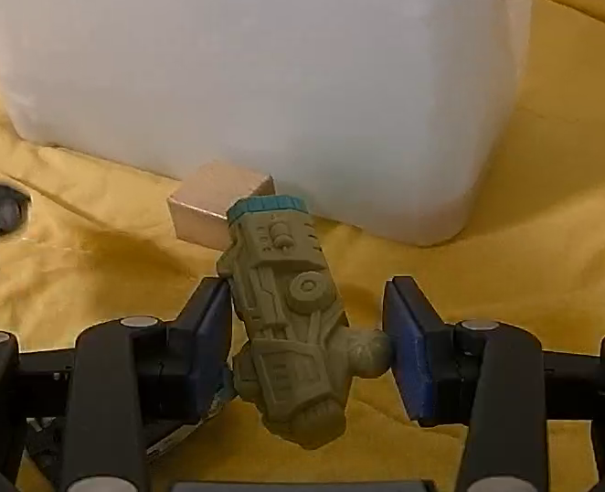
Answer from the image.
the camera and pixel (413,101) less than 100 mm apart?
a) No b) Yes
a)
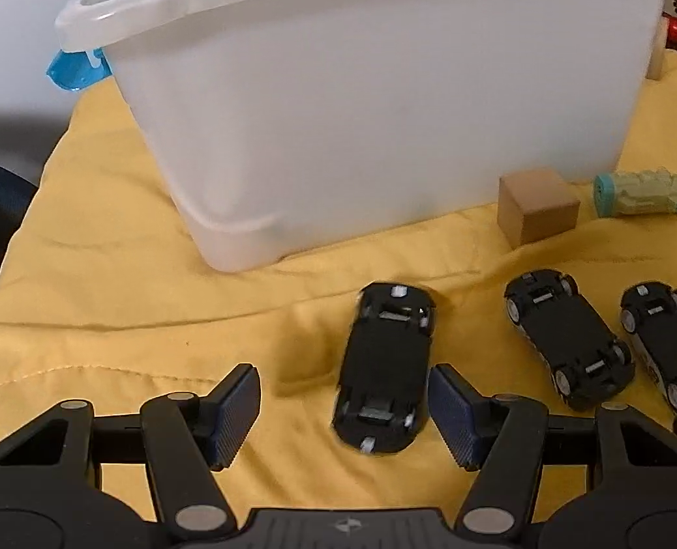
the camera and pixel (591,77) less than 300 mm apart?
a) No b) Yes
b)
